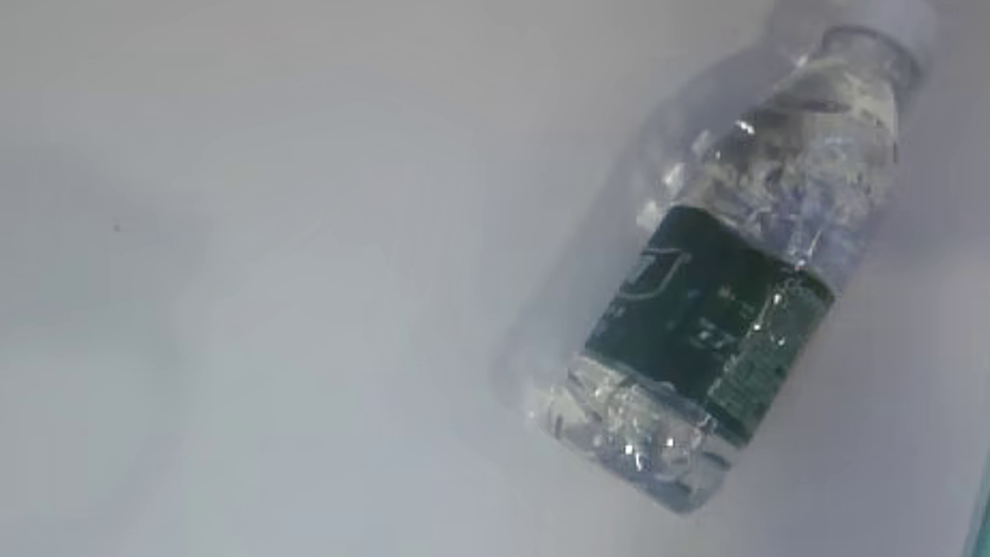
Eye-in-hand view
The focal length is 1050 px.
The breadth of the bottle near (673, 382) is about 5.8 cm.
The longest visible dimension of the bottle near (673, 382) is 18.3 cm.
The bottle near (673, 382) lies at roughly 31.0 cm from the camera.
